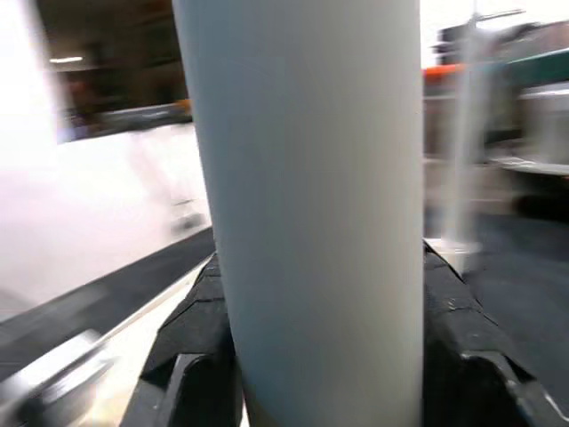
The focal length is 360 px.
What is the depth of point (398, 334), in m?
0.057
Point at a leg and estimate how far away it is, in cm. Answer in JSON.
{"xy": [311, 204], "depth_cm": 5.5}
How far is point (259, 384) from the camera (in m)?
0.061
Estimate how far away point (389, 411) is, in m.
0.060
